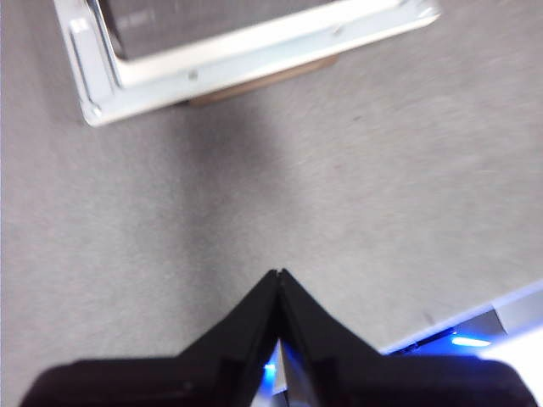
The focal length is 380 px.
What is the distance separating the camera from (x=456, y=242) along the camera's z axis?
31.8cm

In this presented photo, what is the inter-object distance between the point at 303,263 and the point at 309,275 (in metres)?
0.011

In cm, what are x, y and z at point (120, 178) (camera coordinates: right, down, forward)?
(-13.0, -2.1, 31.9)

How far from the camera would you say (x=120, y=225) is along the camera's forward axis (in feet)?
1.020

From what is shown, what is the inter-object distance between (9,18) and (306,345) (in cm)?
41.6

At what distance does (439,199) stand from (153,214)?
239 millimetres

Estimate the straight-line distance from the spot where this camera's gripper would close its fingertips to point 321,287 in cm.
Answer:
19.0

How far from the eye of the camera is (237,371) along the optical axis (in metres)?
0.067

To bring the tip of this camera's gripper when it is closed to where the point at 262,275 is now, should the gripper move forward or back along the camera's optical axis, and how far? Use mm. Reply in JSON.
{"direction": "forward", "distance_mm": 183}

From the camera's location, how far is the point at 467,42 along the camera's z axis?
358mm

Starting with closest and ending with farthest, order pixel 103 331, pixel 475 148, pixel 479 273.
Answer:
1. pixel 103 331
2. pixel 479 273
3. pixel 475 148

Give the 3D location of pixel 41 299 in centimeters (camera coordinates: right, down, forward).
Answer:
(-18.1, 7.3, 29.6)

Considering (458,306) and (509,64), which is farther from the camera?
(509,64)

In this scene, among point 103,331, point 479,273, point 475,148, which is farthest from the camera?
point 475,148

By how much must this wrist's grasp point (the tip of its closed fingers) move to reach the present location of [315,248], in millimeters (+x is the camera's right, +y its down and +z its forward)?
(29, 7, 190)

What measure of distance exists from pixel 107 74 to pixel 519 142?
34.6 cm

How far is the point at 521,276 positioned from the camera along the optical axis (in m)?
0.315

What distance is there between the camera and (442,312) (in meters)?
0.306

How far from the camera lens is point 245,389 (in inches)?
2.95

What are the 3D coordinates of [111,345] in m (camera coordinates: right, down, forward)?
(-0.125, 0.106, 0.291)

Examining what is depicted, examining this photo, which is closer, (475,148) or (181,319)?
(181,319)

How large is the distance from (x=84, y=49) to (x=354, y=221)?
252 millimetres

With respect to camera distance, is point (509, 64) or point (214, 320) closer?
point (214, 320)

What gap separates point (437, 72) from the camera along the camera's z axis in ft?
1.149

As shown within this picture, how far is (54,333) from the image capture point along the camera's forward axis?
0.956 feet

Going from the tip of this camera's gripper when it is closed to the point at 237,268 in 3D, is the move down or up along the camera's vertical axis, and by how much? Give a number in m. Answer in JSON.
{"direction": "down", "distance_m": 0.022}

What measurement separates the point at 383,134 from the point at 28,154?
0.300 metres
